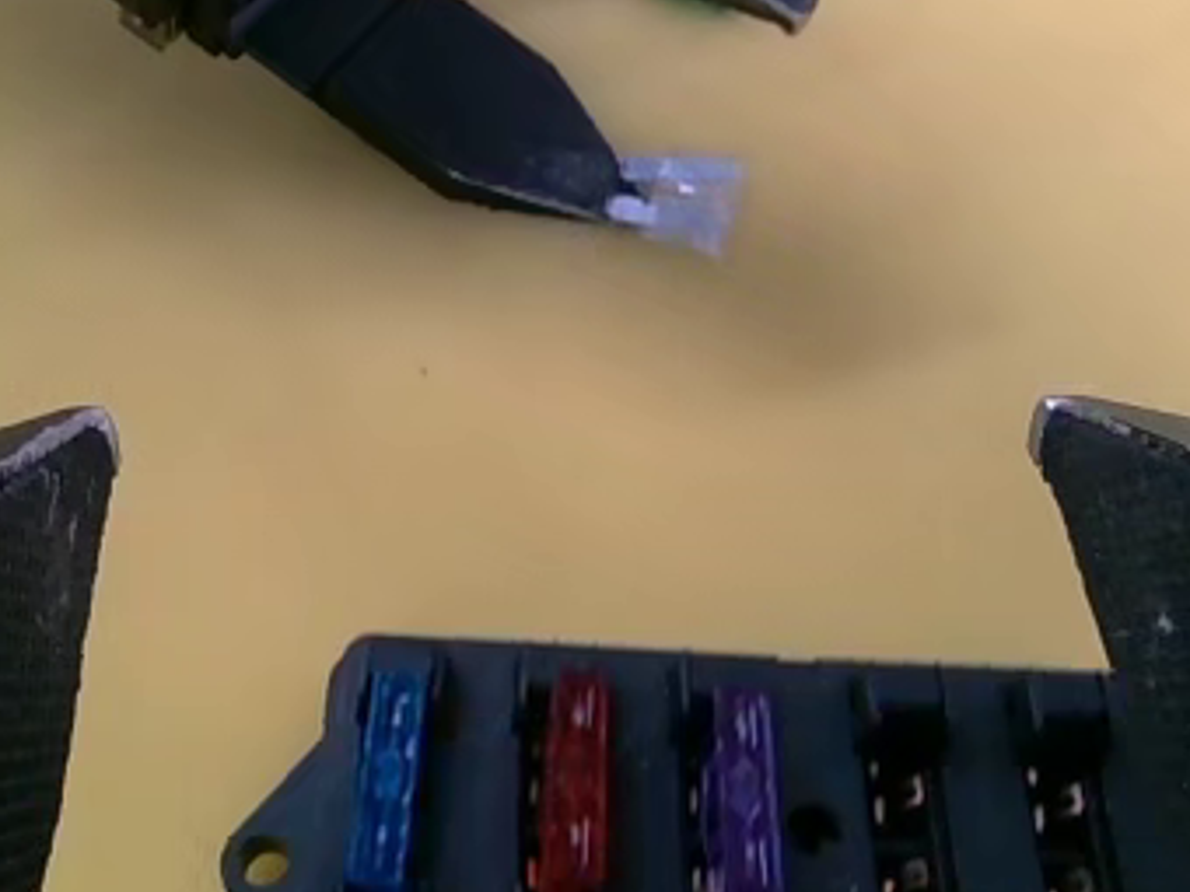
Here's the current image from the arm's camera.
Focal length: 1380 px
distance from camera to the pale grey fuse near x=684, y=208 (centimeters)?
approximately 20.5 cm
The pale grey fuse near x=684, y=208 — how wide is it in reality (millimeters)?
approximately 17 mm
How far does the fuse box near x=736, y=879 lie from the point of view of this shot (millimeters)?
approximately 118 mm
